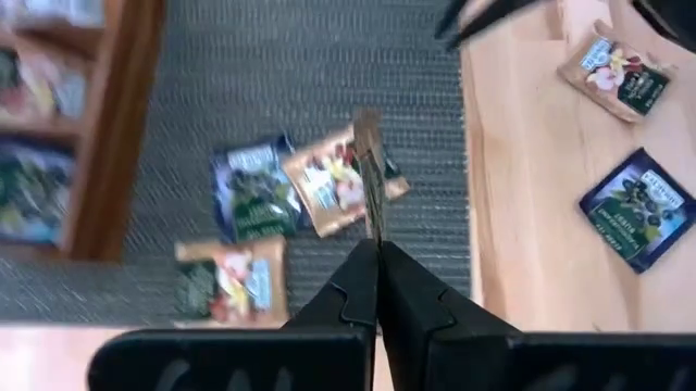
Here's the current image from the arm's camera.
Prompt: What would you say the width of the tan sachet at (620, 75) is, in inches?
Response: 2.8 inches

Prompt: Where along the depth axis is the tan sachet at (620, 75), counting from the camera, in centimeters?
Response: 28.3 centimeters

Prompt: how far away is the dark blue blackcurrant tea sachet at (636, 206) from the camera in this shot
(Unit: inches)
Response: 10.0 inches

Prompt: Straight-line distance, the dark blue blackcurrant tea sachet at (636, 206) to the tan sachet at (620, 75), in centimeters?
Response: 11.1 centimeters

